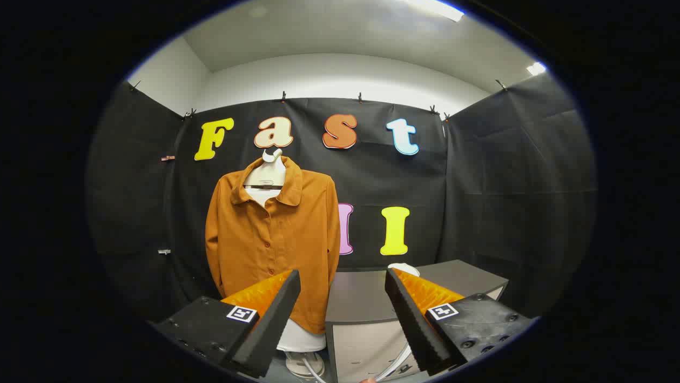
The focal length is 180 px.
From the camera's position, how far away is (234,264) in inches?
17.14

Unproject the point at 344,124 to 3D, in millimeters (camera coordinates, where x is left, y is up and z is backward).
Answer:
(-28, 465, -1005)

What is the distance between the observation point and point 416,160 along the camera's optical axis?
3.329 ft

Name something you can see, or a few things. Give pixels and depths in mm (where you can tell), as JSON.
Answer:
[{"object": "collar", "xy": [290, 190], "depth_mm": 490}, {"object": "black cloth wall", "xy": [479, 185], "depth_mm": 812}, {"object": "white hose", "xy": [402, 357]}, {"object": "grey counter", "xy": [361, 298], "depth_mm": 384}]

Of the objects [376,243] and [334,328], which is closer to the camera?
[334,328]

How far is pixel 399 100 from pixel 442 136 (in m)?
0.432

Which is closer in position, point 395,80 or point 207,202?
point 207,202

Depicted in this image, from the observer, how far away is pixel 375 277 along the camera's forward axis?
51.3 cm

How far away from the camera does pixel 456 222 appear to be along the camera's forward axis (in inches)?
36.38

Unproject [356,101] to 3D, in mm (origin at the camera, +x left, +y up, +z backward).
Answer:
(-104, 685, -1036)

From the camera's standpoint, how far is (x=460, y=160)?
3.104 feet

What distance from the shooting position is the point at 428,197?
0.999 m

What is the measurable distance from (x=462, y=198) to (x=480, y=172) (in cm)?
22.5

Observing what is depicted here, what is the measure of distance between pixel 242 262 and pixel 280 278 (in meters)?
0.446

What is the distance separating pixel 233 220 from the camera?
0.470m

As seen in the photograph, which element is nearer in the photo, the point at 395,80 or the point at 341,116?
the point at 341,116

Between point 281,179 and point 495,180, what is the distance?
1078 millimetres

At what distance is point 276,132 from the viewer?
0.950 m
